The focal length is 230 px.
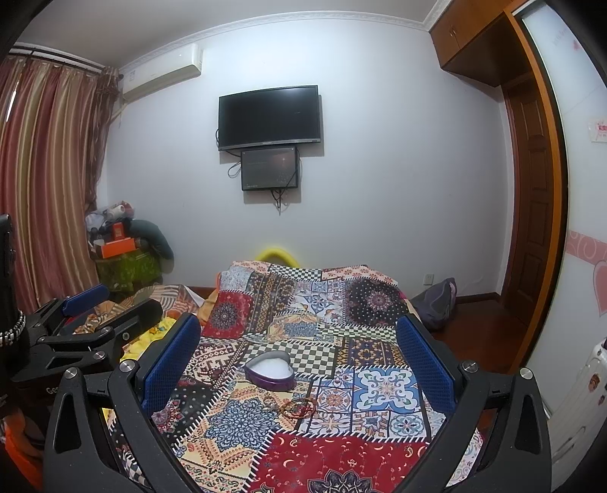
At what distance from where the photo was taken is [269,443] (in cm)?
25.3

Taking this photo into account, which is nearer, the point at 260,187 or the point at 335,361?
the point at 335,361

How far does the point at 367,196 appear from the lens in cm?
156.9

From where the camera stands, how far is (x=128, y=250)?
1.405 m

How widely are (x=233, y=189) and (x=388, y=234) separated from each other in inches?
46.55

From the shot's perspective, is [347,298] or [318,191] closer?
[347,298]

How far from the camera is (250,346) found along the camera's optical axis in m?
0.532

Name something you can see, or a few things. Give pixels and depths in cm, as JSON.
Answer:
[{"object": "dark bag", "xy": [436, 303], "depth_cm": 140.7}]

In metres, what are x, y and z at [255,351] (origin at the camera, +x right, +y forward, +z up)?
(-0.095, 0.511, -0.237)

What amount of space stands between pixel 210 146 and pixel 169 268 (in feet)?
3.601

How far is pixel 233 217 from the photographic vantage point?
5.585 ft

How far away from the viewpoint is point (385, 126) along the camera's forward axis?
1420 millimetres

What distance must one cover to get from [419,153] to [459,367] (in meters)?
1.779

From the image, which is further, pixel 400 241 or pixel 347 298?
pixel 400 241

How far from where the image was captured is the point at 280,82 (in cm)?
140.3

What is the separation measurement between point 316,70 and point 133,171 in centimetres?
176.6

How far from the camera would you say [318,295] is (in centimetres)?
93.0

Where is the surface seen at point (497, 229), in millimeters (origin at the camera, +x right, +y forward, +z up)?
(1766, 1487, 190)
